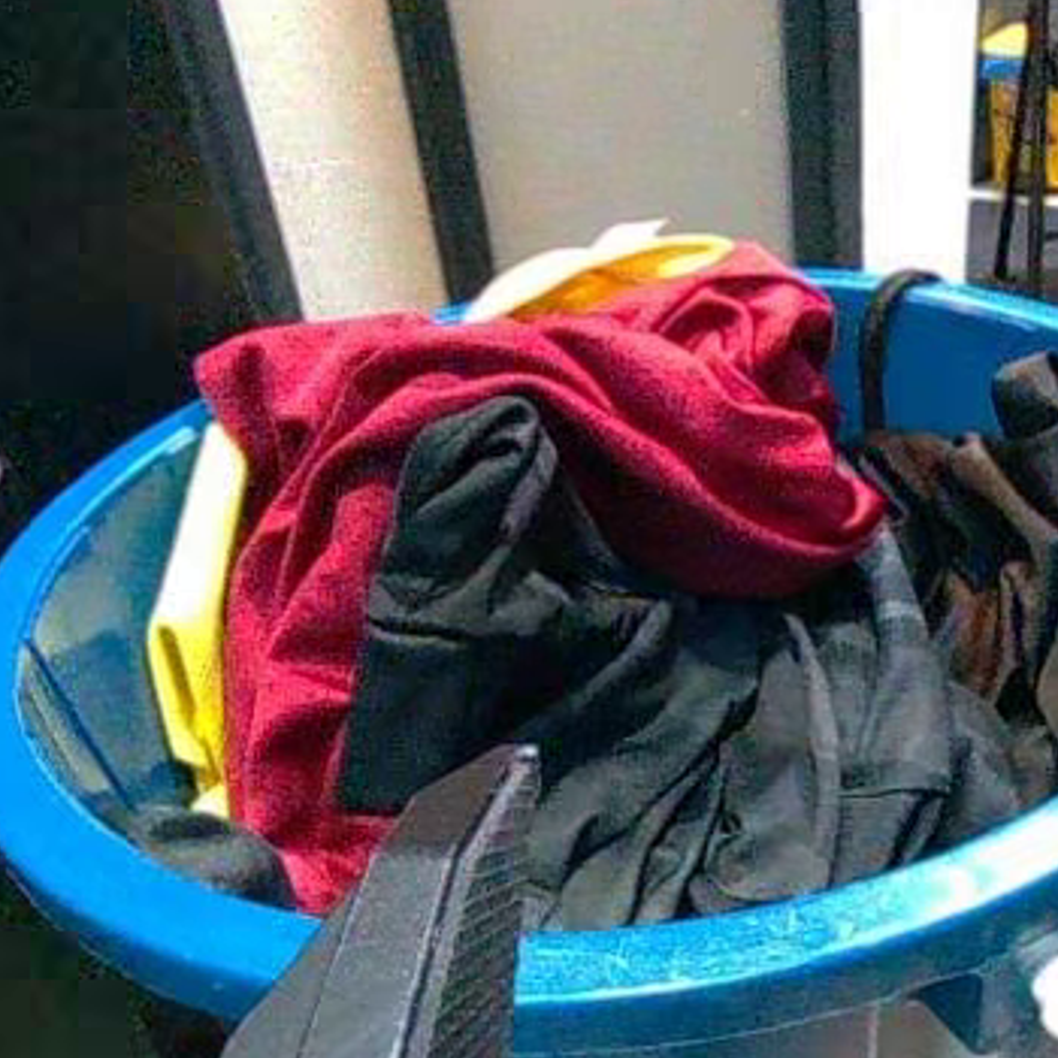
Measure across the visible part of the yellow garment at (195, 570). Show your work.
Real size ≈ 9.4 cm
Edge pixels: (185, 764), (203, 432)
Size in pixels = √((203 - 185)² + (764 - 432)²) = 332 px
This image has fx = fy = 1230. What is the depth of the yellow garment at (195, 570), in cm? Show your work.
Distance from the camera = focal length · real size / size in pixels = 1230 · 9.4 / 332 = 34.8 cm
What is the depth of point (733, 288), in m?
0.35
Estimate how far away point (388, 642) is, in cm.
27.6
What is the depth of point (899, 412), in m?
0.41
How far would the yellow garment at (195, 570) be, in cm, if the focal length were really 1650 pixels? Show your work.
Distance from the camera = focal length · real size / size in pixels = 1650 · 9.4 / 332 = 46.7 cm
